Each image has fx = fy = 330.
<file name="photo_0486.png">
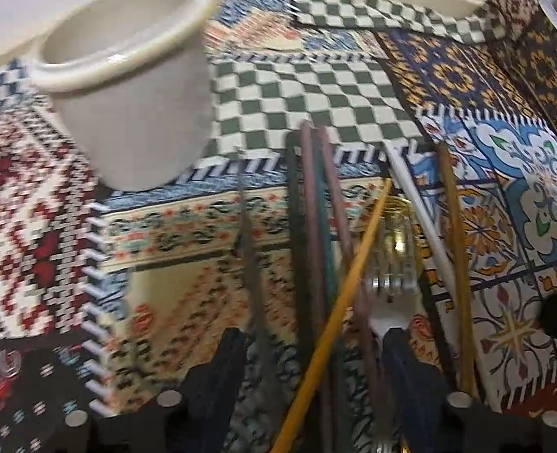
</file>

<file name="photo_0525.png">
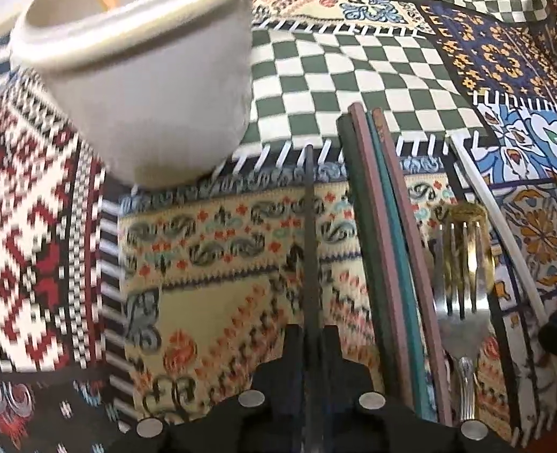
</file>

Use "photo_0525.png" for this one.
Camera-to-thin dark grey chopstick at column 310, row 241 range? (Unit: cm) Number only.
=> 13.5
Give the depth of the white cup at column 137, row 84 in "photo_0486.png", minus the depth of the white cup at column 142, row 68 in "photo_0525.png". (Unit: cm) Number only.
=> 3.5
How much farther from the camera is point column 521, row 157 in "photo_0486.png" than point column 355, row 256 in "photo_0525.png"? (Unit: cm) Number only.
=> 6.7
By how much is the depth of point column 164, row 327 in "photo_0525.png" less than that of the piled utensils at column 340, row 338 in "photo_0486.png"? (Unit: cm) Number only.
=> 2.1
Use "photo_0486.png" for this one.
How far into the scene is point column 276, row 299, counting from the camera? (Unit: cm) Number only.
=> 15.3
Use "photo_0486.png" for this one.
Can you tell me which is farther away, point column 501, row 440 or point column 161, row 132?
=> point column 161, row 132
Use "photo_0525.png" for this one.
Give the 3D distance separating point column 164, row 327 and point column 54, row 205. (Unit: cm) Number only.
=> 9.1
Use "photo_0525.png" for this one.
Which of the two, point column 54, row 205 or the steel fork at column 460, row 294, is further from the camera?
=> point column 54, row 205
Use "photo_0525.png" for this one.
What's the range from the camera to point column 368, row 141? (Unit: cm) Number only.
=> 15.5
